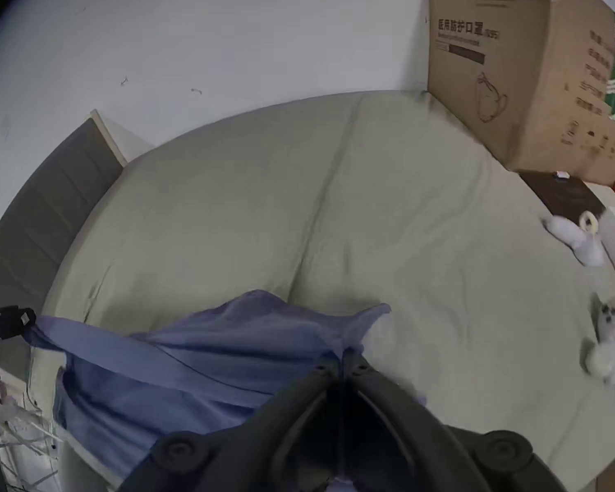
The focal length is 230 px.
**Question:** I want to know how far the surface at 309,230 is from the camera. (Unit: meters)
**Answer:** 0.351 meters.

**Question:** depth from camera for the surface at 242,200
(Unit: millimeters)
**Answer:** 439 millimeters.

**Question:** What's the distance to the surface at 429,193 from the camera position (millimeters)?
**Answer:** 350 millimeters.

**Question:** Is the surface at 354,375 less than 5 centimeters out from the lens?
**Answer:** No.

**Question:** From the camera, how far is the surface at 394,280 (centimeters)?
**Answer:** 27.0 centimeters.

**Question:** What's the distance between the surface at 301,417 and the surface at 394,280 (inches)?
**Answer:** 9.3 inches.

